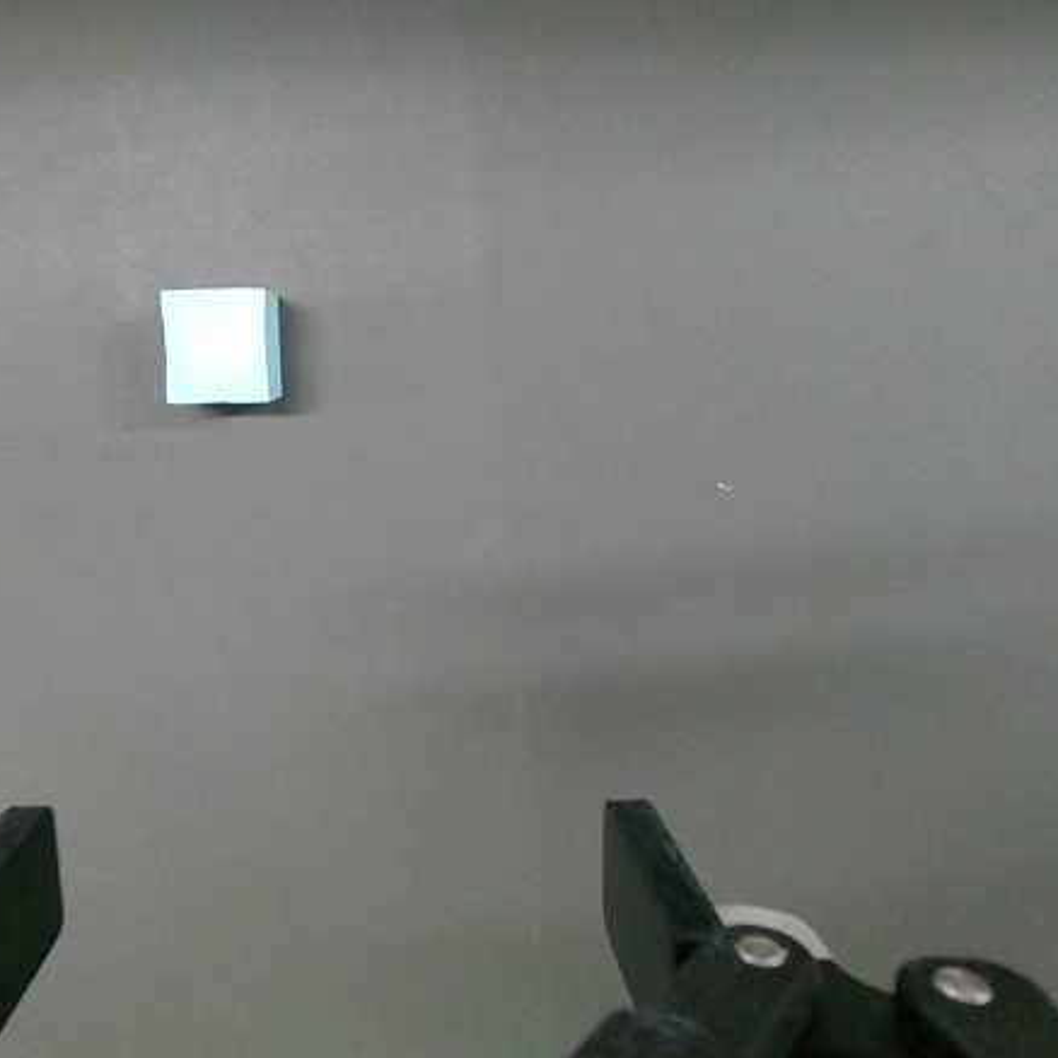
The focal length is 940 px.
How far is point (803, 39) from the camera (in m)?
0.541
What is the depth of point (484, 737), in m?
0.610
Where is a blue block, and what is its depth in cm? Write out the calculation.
Pixel: (223, 329)
Edge pixels: (219, 287), (222, 401)
Apparent span = √((222 − 219)² + (401 − 287)²) = 114 px
True span ≈ 6.2 cm
Distance from the camera = focal length × true span / apparent span = 940 × 6.2 / 114 = 51.1 cm
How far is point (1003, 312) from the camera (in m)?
0.566
